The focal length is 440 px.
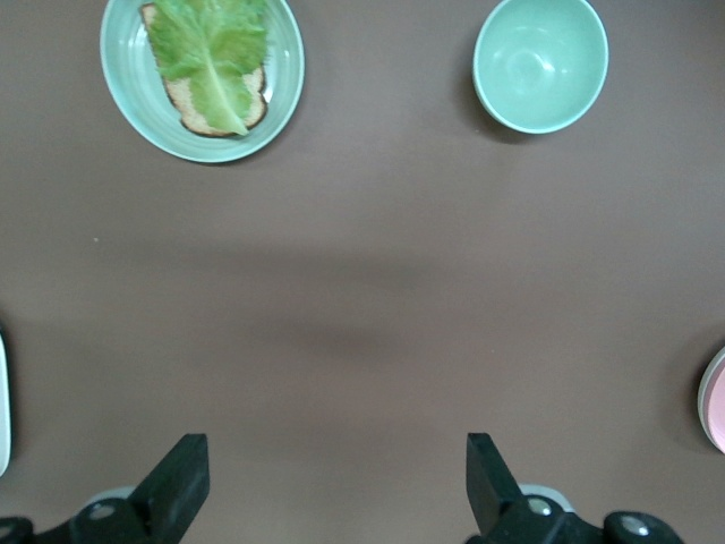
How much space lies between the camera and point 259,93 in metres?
0.45

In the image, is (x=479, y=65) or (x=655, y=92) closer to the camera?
(x=479, y=65)

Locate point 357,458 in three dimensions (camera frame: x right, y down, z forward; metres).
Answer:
(-0.011, 0.237, 0.572)

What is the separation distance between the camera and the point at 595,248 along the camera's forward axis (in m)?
0.52

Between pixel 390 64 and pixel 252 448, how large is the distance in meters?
0.49

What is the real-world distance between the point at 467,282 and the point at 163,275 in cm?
35.6

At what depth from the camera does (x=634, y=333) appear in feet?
1.80

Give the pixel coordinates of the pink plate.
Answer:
(716, 398)

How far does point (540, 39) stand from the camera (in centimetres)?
44.7

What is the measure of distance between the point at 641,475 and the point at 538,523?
0.64 meters

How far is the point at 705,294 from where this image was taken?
54.2cm

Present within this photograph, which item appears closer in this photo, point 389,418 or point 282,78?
point 282,78

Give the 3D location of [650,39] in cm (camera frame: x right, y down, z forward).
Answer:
(30.9, -25.8, 47.2)

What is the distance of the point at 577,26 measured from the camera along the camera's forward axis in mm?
433

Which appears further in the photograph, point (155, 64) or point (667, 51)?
point (667, 51)

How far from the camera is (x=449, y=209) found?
1.653ft

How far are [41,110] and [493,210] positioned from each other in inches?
19.81

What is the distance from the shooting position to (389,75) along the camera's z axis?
1.538 feet
